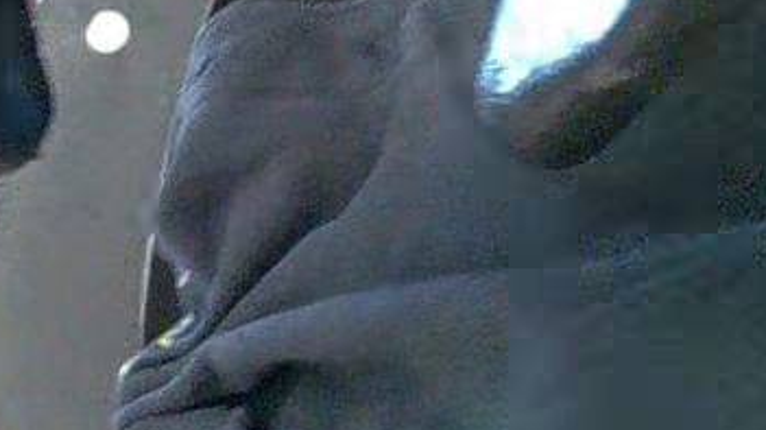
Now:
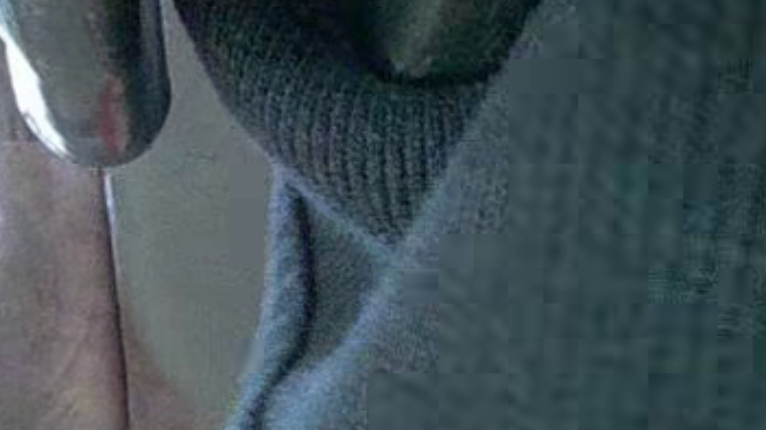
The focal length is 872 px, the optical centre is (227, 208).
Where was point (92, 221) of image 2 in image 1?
out of view
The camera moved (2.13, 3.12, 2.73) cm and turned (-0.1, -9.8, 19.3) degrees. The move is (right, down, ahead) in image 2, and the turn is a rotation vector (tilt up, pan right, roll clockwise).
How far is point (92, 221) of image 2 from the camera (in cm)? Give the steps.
Match in image 1: out of view, so can't triangulate
Depth ≈ 89.4 cm
